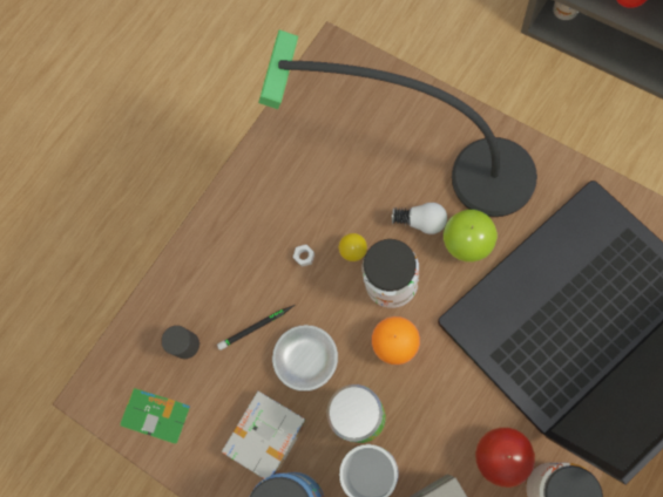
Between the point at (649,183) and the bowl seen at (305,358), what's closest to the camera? The bowl seen at (305,358)
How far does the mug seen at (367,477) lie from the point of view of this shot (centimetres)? 93 cm
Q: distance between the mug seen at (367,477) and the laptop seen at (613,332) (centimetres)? 38 cm
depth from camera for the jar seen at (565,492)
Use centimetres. 78 cm
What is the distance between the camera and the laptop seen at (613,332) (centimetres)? 94 cm
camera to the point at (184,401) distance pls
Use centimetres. 99 cm
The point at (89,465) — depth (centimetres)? 164 cm
